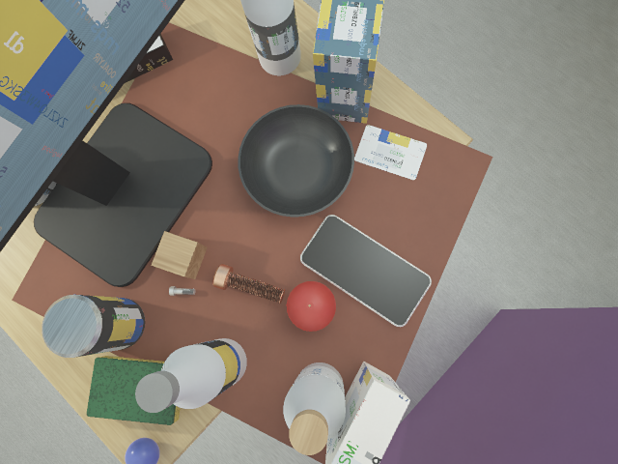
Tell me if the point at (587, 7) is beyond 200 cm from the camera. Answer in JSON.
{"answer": false}
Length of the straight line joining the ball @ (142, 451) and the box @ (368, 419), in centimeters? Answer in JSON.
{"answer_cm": 29.9}
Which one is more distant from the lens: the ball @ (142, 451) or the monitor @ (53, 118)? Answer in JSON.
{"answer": "ball"}
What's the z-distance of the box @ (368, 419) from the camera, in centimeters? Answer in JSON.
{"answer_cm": 41.6}
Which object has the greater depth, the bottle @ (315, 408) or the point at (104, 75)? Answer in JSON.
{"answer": "point at (104, 75)"}
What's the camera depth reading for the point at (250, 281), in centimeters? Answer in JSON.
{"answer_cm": 59.3}
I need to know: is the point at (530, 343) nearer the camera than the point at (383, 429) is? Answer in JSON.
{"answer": false}
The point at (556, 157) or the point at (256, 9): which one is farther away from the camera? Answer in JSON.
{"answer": "point at (556, 157)"}
